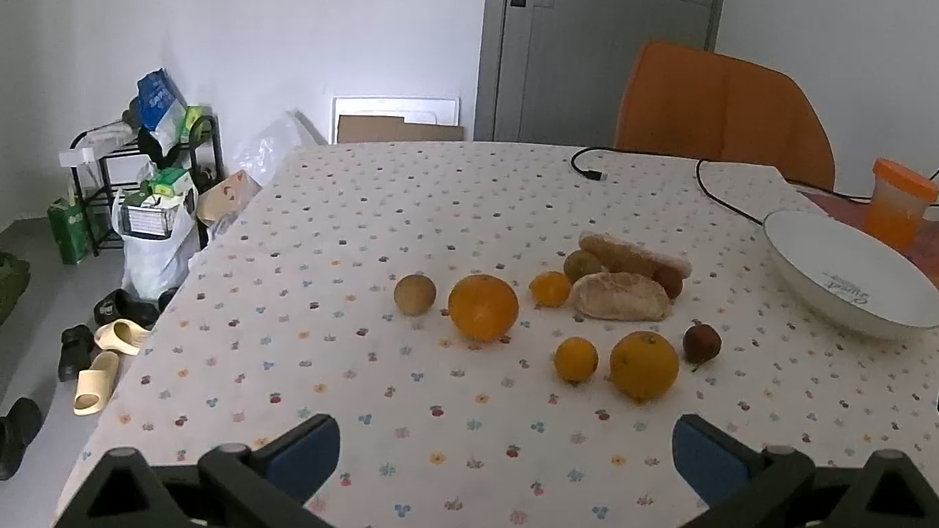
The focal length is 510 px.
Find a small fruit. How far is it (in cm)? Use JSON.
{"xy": [576, 355], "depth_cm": 28.5}
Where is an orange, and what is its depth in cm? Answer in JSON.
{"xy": [482, 303], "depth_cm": 29.8}
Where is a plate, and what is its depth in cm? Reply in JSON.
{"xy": [852, 278], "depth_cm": 43.5}
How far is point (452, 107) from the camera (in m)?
1.728
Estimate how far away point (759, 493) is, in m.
0.076
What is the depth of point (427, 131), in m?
1.715
